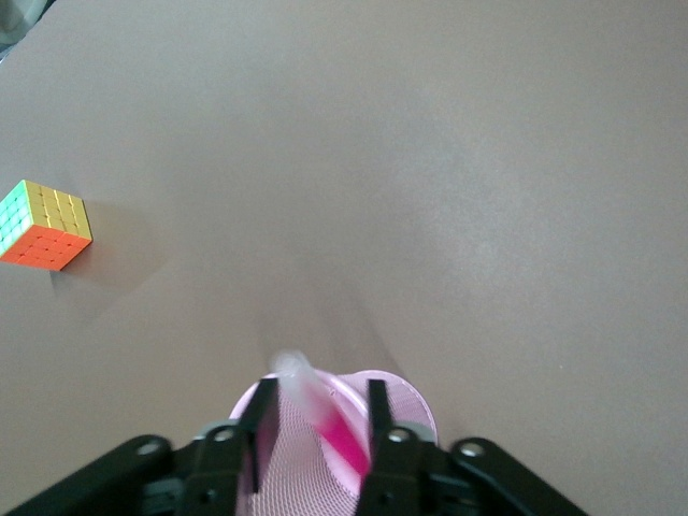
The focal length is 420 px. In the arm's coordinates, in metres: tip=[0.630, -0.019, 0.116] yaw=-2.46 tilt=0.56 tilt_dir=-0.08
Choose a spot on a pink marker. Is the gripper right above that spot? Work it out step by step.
Pink marker: pixel (299, 382)
Where the gripper would land: (344, 416)
Offset right in the image: about -0.016 m
Offset up in the image: about 0.015 m
Image right, in the arm's axes = (cos(yaw), sin(yaw)) = (cos(-2.46), sin(-2.46)) = (-0.777, -0.630)
Image up, in the arm's axes = (-sin(yaw), cos(yaw)) = (0.630, -0.777)
Move = offset right * image right + offset up * image up = -0.016 * (-0.777, -0.630) + 0.015 * (0.630, -0.777) = (0.022, -0.002) m
Goal = tip + move = (0.630, -0.019) + (0.022, -0.002) = (0.652, -0.021) m
Length of the move = sqrt(0.022^2 + (-0.002)^2) = 0.022 m
Lined up (within 0.02 m)? 0.022 >= 0.02, so no
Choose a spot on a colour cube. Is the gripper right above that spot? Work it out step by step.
Colour cube: pixel (44, 223)
Where the gripper would land: (344, 416)
Offset right in the image: about -0.324 m
Offset up in the image: about 0.164 m
Image right, in the arm's axes = (cos(yaw), sin(yaw)) = (cos(-2.46), sin(-2.46)) = (-0.777, -0.630)
Image up, in the arm's axes = (-sin(yaw), cos(yaw)) = (0.630, -0.777)
Move = offset right * image right + offset up * image up = -0.324 * (-0.777, -0.630) + 0.164 * (0.630, -0.777) = (0.355, 0.077) m
Goal = tip + move = (0.630, -0.019) + (0.355, 0.077) = (0.985, 0.058) m
Length of the move = sqrt(0.355^2 + 0.077^2) = 0.363 m
Lined up (within 0.02 m)? 0.363 >= 0.02, so no
